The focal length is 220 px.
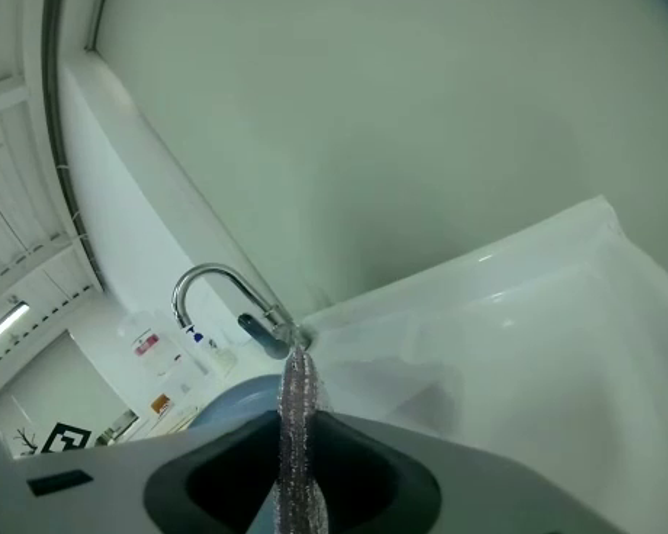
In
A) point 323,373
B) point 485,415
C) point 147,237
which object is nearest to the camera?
point 485,415

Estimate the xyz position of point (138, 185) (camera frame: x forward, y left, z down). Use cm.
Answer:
(52.5, 59.6, -28.7)

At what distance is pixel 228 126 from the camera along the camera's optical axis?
1.602ft

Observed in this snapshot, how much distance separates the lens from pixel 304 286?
62.4 cm

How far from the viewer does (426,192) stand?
38.3 cm

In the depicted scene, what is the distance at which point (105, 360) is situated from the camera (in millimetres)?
2152

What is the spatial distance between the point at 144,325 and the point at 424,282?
5.255ft

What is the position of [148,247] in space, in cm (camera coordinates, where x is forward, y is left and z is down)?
(69.2, 71.8, -10.3)

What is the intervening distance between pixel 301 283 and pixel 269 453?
556 mm

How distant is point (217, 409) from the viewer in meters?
0.247

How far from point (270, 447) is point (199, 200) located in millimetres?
772

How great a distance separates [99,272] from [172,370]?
2.816 meters

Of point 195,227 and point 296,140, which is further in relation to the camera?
point 195,227

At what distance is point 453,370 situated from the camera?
211 millimetres

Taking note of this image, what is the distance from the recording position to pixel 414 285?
31.5 cm

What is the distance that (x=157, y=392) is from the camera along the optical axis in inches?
97.03

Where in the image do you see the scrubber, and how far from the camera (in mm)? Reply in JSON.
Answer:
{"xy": [298, 469], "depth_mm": 77}

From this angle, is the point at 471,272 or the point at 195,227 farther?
the point at 195,227

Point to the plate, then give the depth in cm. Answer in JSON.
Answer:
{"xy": [228, 411], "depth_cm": 24.3}
